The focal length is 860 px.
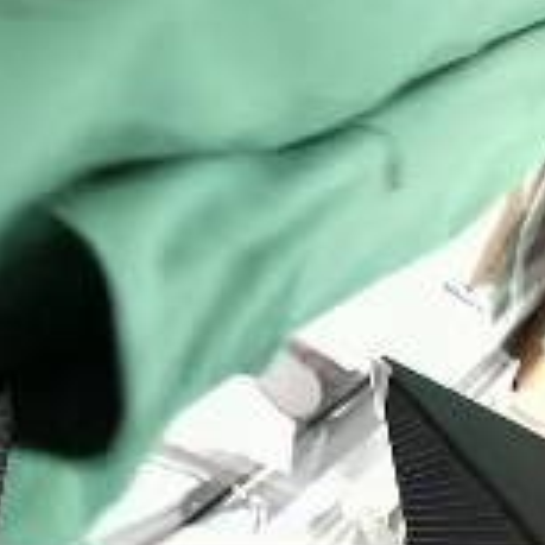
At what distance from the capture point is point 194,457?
436 mm

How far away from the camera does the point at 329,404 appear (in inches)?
23.16

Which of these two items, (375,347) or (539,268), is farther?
(539,268)

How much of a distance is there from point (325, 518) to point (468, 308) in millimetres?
233

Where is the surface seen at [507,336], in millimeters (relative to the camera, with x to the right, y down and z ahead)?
(242, 66, 912)

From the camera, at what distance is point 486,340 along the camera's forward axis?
848 millimetres

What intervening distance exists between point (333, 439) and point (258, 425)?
12.2 cm

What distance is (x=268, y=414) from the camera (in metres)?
0.489

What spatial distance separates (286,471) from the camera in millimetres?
546

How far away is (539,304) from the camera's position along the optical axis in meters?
0.965

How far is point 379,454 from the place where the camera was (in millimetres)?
677

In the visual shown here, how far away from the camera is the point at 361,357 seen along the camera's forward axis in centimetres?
60.0

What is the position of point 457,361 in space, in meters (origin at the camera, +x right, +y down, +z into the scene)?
(0.171, 0.083, 0.815)

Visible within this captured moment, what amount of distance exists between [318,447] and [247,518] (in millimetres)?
78

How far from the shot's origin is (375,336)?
0.604 metres

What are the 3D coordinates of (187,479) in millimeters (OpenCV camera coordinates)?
(-44, 107, 441)

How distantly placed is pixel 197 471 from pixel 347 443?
18.3 centimetres

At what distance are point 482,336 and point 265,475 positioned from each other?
0.376 meters

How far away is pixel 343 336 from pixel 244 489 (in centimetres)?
11.8
